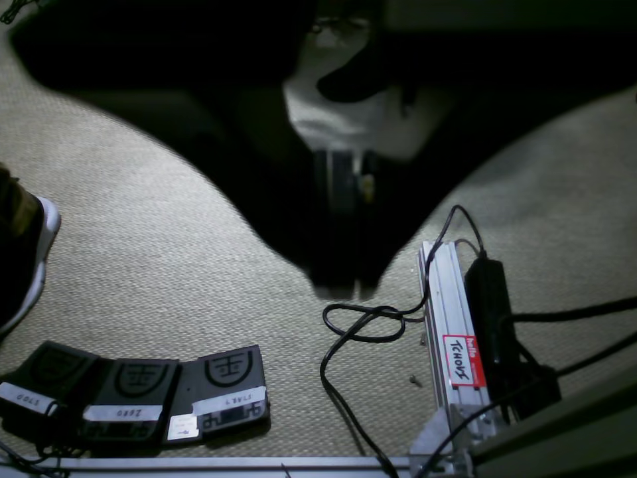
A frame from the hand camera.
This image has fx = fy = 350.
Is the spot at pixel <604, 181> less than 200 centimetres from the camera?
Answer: yes
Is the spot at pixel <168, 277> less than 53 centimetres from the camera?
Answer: no
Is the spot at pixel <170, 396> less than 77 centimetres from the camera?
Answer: yes
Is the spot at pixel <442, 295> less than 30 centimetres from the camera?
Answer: no
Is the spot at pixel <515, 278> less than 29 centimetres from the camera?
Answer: no
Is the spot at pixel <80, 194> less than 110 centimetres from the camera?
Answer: yes
